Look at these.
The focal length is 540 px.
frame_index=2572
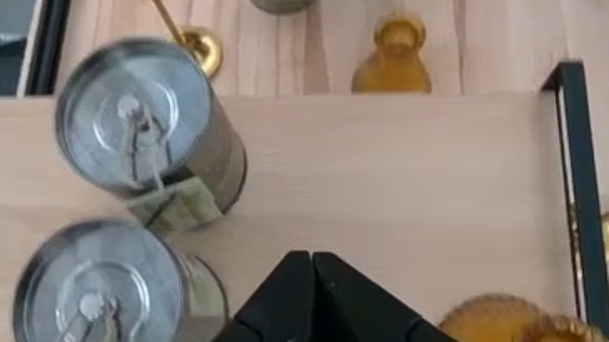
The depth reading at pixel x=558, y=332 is 20.3 centimeters.
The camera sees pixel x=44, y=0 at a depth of 53.9 centimeters.
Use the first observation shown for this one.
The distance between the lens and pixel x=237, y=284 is 30.9 centimeters.
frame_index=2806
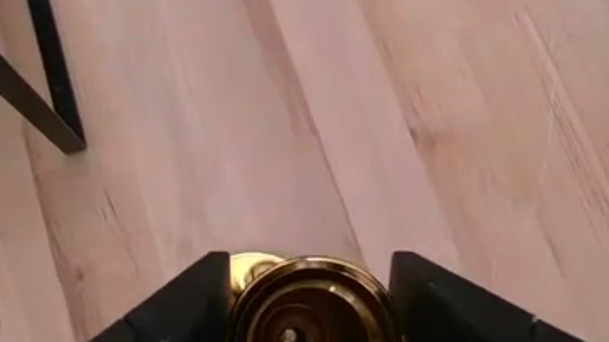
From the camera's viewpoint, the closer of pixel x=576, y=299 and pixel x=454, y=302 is pixel x=454, y=302.
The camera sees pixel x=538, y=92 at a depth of 31.3 centimeters.
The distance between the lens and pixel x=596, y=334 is 28.1 centimeters.
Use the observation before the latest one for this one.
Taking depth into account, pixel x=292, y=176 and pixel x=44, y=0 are 38.0 centimeters apart.
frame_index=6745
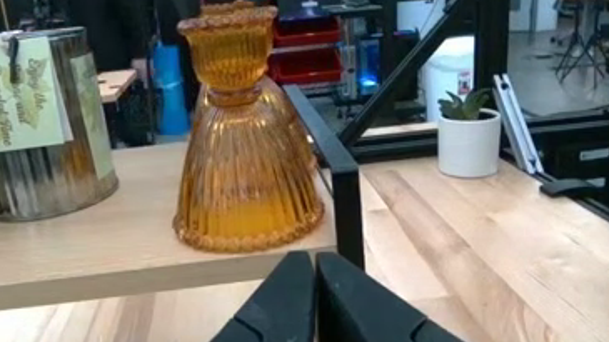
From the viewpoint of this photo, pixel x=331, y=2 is 328.0 centimeters away.
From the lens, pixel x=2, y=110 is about 24.7 centimeters away.
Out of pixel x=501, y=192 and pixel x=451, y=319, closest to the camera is pixel x=451, y=319.
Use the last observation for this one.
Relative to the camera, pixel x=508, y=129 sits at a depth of 73.7 centimeters.
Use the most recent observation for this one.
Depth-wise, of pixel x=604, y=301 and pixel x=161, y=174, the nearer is pixel x=161, y=174.
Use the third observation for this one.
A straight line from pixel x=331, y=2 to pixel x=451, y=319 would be 307.8 centimeters long.
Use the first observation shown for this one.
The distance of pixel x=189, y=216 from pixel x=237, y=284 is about 6.6 centimeters.
